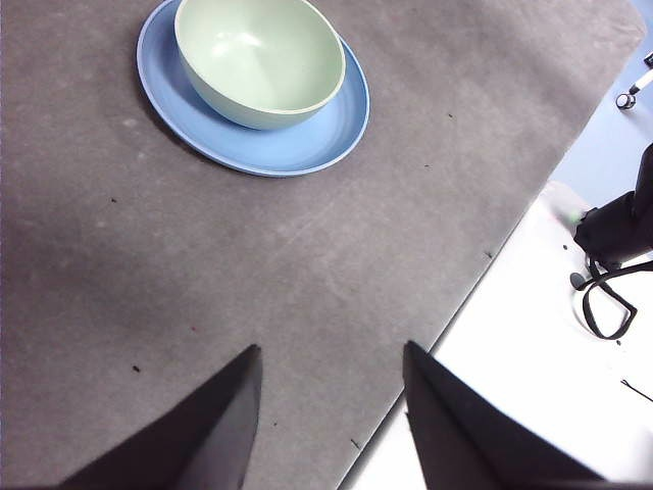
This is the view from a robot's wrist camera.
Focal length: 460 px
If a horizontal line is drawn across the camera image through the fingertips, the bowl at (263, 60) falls above it.
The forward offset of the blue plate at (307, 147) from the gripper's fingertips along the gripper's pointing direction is 314 millimetres.
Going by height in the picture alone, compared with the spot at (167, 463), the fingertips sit higher.
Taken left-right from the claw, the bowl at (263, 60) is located 67 millimetres to the left.
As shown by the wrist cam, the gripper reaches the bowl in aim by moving up.
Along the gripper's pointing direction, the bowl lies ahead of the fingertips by 365 millimetres.
